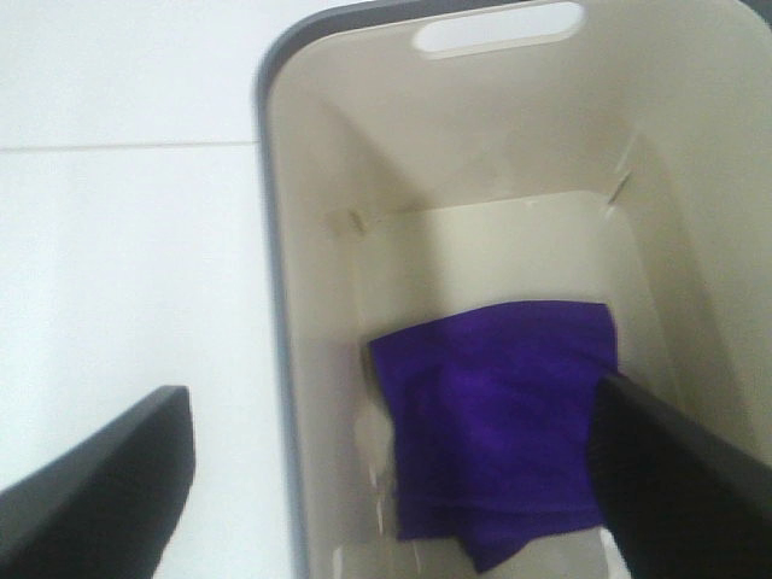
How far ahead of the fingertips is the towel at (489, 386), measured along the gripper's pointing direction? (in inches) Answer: 9.6
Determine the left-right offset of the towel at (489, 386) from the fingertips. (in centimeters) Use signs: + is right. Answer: 7.3
